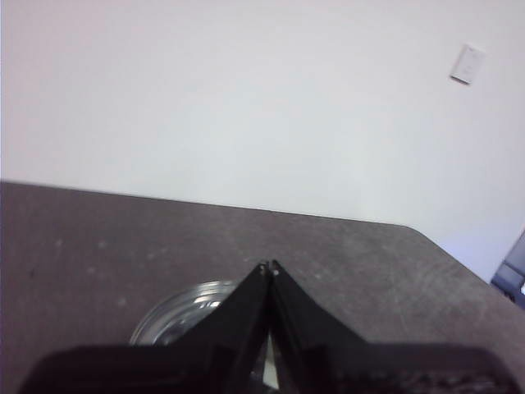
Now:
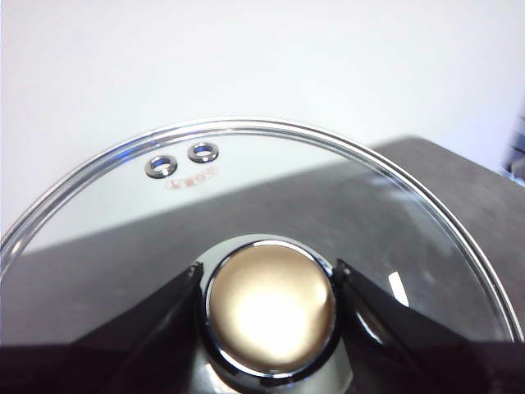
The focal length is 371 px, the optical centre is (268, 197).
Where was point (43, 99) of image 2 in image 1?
[108, 41]
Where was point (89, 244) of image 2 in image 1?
[84, 193]
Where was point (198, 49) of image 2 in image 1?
[257, 58]
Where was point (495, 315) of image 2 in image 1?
moved
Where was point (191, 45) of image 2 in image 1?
[253, 52]
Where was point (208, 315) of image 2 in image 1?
moved
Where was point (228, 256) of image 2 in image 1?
moved
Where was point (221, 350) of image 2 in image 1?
moved
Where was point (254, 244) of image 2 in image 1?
moved
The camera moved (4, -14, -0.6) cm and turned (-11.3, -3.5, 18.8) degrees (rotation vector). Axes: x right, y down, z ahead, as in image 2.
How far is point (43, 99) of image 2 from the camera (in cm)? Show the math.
In image 1: (108, 41)
Lens distortion: small
Without the rotation = (108, 41) rotated by (11.3, 3.5, -18.8) degrees = (64, 17)
Disparity in y = 17 − 99 = -82 px
Pixels from centre = 17 − 197 = -180 px
Depth = (focal length × move down − pixels from centre × move ahead) ÷ disparity = (371 × (-14) − (-180) × (-0.6)) ÷ (-82) = (-5194 − 108) ÷ (-82) = -5302 ÷ (-82) = 64.7 cm
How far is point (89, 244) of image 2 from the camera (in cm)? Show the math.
In image 1: (84, 193)
Lens distortion: small
Without the rotation = (84, 193) rotated by (11.3, 3.5, -18.8) degrees = (107, 177)
Disparity in y = 177 − 244 = -67 px
Pixels from centre = 177 − 197 = -20 px
Depth = (focal length × move down − pixels from centre × move ahead) ÷ disparity = (371 × (-14) − (-20) × (-0.6)) ÷ (-67) = (-5194 − 12) ÷ (-67) = -5206 ÷ (-67) = 77.7 cm
